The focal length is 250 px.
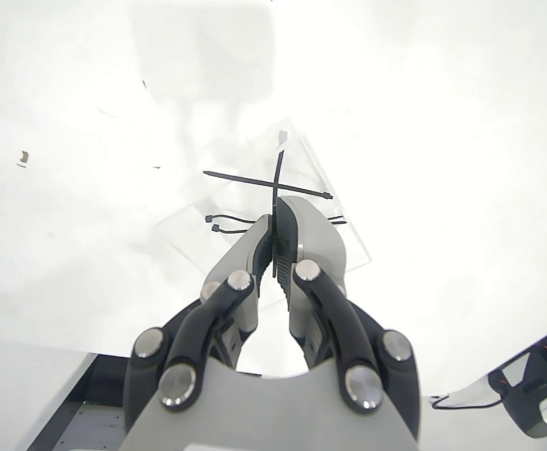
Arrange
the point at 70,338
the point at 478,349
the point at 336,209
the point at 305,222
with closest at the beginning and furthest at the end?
the point at 305,222, the point at 336,209, the point at 70,338, the point at 478,349

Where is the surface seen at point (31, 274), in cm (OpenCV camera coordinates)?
(-19.4, 3.8, 20.1)

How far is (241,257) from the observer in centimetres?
10.0

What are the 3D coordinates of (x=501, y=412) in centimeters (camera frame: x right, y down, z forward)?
(184.8, 149.9, 207.9)

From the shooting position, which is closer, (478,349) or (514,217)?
(514,217)

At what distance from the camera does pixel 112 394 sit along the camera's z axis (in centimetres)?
63.1

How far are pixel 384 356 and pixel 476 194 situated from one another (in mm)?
168

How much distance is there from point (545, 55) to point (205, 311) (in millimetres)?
210

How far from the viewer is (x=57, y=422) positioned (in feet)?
1.659

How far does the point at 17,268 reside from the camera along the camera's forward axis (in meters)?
0.196

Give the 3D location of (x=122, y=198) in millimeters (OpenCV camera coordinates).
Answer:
(-103, -19, 166)

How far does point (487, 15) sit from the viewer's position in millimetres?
115

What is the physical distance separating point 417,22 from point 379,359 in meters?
0.151

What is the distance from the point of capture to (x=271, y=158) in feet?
0.505

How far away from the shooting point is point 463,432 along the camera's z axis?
2.299 meters

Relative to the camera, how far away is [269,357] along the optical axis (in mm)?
297

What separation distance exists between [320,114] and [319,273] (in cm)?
9.8

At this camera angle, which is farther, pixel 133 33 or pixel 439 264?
pixel 439 264

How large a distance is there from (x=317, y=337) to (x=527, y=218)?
0.218 meters

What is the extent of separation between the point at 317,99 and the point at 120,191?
0.455ft

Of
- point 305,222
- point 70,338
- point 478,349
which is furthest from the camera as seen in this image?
point 478,349

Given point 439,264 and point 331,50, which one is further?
point 439,264

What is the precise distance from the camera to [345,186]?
0.551 ft
